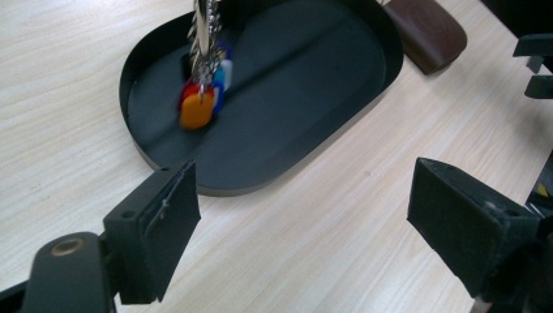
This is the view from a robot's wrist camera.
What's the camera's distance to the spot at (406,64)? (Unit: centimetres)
34.0
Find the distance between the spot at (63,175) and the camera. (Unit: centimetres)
19.5
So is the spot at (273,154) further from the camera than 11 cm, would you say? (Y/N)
Y
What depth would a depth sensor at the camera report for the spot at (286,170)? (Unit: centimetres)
22.3
